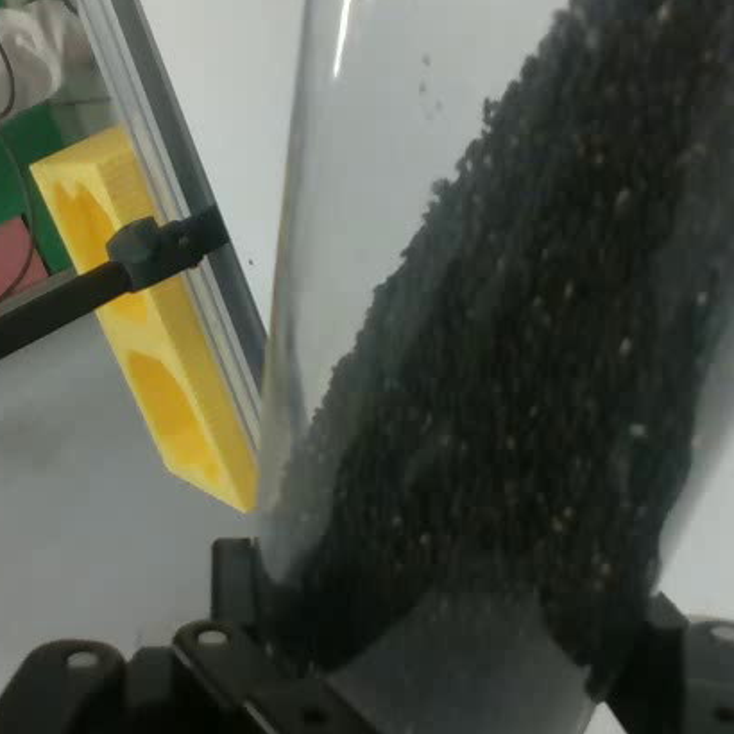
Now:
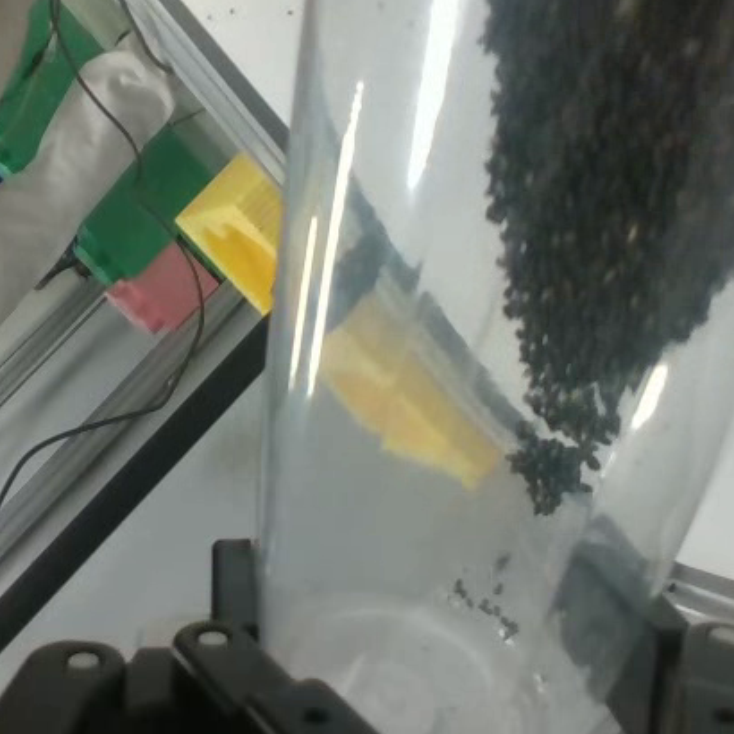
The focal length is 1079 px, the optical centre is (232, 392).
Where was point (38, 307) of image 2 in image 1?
out of view
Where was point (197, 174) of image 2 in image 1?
hidden
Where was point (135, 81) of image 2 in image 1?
[30, 46]
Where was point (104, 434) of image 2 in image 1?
out of view
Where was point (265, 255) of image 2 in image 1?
[109, 230]
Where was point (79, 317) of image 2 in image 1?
out of view
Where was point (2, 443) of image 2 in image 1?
out of view
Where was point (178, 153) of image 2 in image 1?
[49, 134]
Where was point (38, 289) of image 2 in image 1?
out of view
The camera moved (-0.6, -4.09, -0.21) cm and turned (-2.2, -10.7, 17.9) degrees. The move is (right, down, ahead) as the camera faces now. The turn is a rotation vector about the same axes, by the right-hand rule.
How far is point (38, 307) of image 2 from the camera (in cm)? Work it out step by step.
In image 1: out of view, so can't triangulate
Depth: about 375.2 cm
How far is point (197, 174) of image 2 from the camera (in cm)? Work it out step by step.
In image 1: hidden, so can't triangulate
Depth: about 234.3 cm
